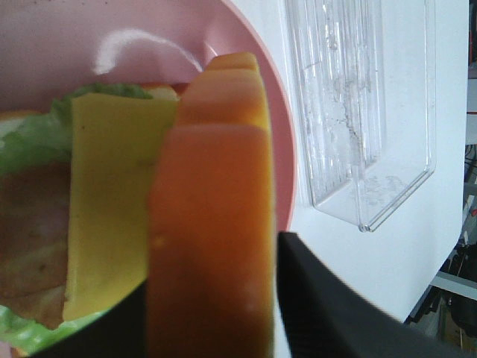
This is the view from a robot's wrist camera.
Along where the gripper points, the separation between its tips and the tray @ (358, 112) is 227 mm.
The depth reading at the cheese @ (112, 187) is 142 mm.
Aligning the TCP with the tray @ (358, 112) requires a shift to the right.
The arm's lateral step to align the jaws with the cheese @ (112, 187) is 47 mm to the left.
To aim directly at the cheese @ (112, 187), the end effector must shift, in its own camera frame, up.
